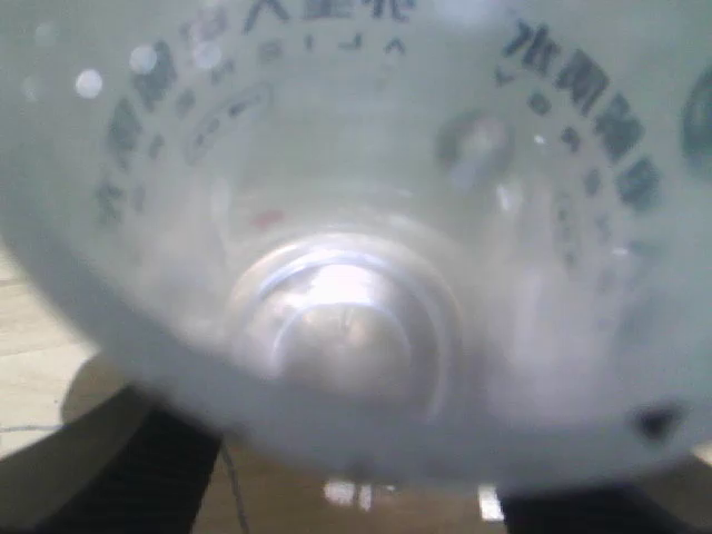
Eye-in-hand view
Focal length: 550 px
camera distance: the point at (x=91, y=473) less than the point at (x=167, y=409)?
yep
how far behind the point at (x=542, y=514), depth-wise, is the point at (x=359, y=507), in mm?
73
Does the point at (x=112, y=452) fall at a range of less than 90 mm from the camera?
yep
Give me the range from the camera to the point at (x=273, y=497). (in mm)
157
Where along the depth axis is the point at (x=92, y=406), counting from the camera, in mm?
163
